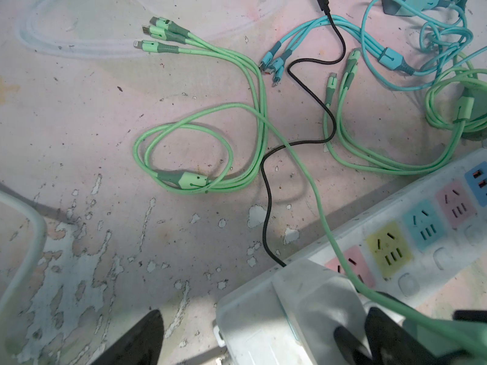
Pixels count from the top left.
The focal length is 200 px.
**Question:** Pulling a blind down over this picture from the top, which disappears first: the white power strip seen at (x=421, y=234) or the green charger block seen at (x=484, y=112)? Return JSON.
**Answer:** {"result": "the green charger block"}

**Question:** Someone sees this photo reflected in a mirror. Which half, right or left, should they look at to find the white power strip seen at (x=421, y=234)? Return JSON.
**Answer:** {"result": "left"}

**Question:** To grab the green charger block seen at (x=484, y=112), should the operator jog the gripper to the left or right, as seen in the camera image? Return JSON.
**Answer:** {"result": "right"}

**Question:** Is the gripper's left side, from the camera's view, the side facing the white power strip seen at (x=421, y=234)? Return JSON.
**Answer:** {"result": "no"}

